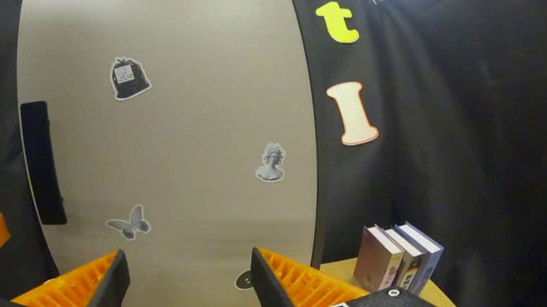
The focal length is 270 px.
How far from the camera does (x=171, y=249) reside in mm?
224

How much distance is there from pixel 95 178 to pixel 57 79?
113mm

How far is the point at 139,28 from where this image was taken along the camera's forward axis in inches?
7.21

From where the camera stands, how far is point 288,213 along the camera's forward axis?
0.805ft

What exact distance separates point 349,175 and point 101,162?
2.290 feet

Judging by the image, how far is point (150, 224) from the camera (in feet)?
0.703

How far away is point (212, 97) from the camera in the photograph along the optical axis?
0.210 meters

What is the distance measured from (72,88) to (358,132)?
74.0cm

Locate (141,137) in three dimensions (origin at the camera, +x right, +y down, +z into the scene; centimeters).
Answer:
(-10.9, -1.4, 20.0)

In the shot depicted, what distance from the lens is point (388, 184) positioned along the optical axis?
82.1 centimetres

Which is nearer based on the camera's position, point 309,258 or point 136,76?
point 136,76

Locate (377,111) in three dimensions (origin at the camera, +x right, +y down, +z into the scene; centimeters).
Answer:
(33.7, -13.7, 78.2)

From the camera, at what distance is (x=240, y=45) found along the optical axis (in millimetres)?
210

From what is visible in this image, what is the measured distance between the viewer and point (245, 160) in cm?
22.6

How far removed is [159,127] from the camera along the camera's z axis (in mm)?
203

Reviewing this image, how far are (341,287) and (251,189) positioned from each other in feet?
0.478

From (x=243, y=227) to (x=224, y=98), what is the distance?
133 millimetres

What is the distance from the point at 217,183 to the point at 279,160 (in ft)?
0.193

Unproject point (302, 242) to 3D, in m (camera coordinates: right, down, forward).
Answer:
(0.035, 0.101, 0.256)
